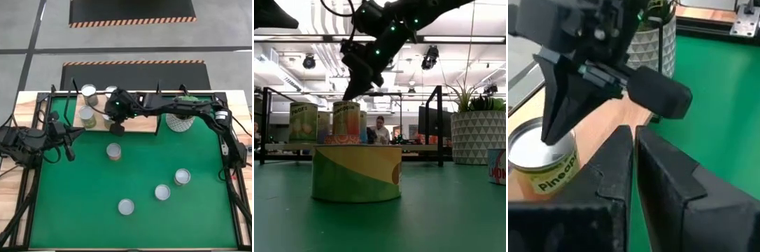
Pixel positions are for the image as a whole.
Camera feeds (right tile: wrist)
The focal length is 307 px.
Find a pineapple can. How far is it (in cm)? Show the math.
Position in the image: (540, 159)
Endpoints: (517, 170), (574, 135)
Size in pixels = √((574 − 517)² + (170 − 135)²) = 67 px
Physical size ≈ 6.0 cm
Depth = focal length × physical size ÷ size in pixels = 307 × 6.0 ÷ 67 = 27.5 cm
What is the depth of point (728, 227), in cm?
4.1
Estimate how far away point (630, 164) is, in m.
0.075
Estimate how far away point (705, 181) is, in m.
0.065
